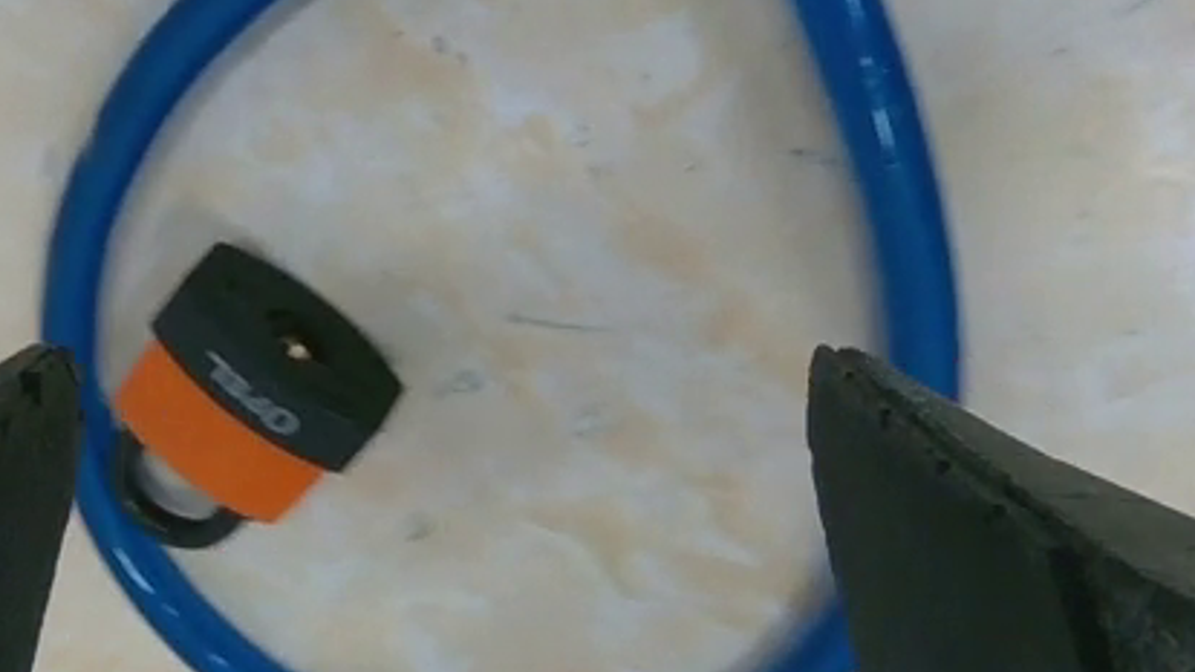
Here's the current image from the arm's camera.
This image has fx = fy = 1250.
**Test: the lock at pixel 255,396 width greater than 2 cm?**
Yes

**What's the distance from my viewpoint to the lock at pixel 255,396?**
It's roughly 225 mm from the lens.

